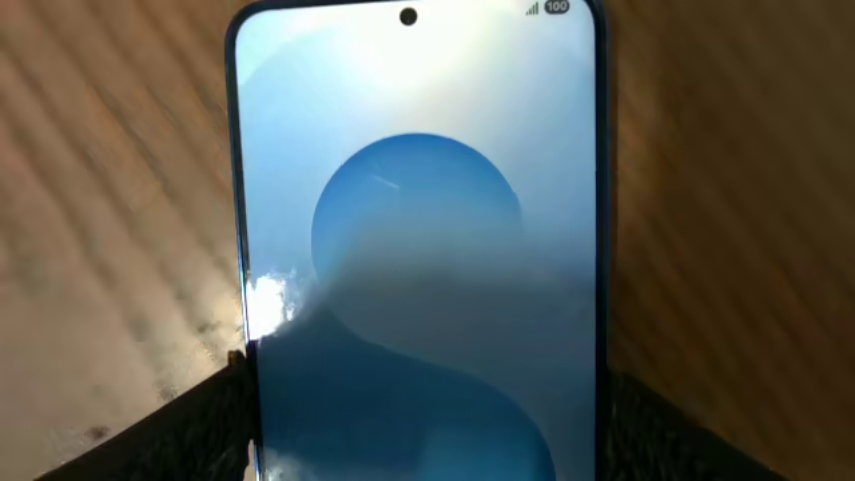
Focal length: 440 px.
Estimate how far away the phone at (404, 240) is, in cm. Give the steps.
Actual size ≈ 7.7 cm
Opposite edges: (238, 240), (607, 240)
Size in the image = 607 - 238 = 369 px
Distance from the camera = focal length * actual size / size in the image = 440 * 7.7 / 369 = 9.2 cm
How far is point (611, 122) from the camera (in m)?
0.09
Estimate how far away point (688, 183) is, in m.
0.09
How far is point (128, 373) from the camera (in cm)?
10.6
